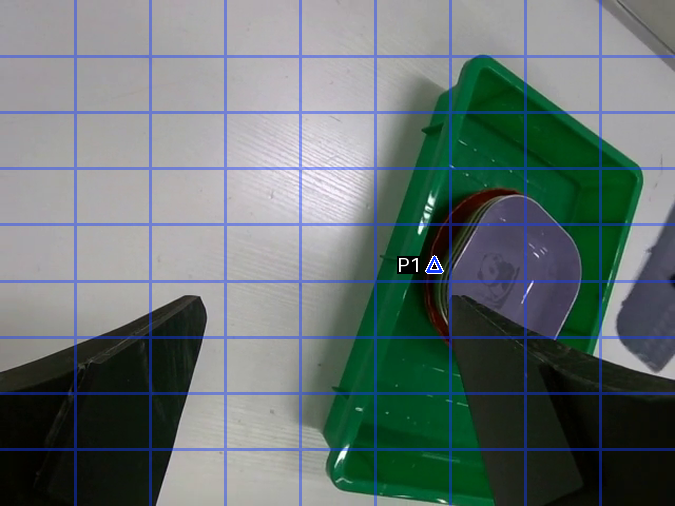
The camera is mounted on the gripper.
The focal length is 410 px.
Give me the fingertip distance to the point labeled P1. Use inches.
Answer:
9.4 inches
